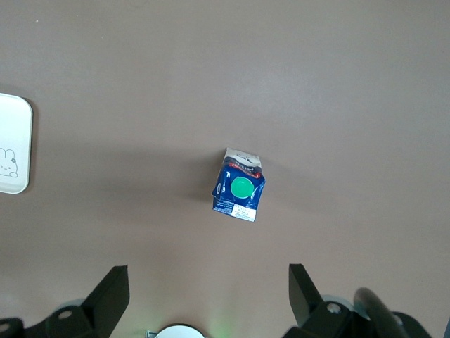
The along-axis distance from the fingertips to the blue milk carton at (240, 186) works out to 26 cm.
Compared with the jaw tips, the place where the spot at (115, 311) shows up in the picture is lower.
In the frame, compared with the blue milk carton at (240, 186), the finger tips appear lower.
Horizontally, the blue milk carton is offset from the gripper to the right.
